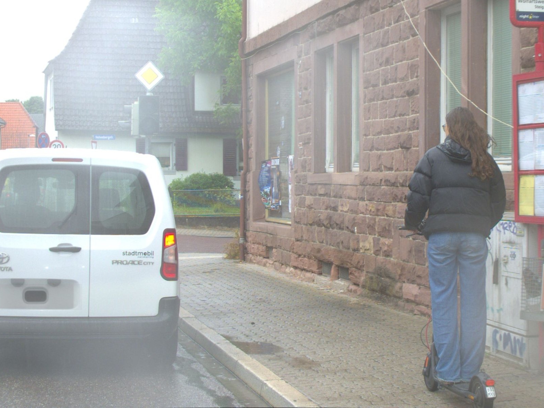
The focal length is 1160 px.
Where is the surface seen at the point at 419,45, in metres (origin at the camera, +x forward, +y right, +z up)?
(12.01, 1.51, 1.62)

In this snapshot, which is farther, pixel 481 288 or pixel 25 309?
pixel 25 309

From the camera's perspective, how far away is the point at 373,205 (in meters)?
13.4

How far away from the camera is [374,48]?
44.2ft

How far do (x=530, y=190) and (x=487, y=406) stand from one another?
1927 mm

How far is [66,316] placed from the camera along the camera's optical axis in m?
8.87

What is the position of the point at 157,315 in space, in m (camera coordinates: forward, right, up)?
(9.02, -0.89, -0.86)

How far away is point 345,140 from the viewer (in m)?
14.7

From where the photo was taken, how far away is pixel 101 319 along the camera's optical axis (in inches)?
350

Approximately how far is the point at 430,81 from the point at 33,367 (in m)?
4.97

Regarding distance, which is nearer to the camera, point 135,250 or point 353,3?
point 135,250

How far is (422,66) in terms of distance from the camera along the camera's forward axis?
11.9 metres

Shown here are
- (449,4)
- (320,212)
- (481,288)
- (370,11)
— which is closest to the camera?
(481,288)

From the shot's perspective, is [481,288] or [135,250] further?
[135,250]

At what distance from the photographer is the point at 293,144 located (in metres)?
18.3

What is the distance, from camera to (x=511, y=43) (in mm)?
10382

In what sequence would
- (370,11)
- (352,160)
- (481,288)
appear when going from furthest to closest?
1. (352,160)
2. (370,11)
3. (481,288)

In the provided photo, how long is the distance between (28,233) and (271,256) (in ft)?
32.8

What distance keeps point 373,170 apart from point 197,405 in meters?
5.55

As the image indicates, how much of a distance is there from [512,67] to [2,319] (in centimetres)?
485

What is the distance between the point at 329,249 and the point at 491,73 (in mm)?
5027

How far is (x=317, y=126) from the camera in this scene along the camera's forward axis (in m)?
15.9

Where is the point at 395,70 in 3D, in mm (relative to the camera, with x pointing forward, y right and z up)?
(12634, 1336, 1434)
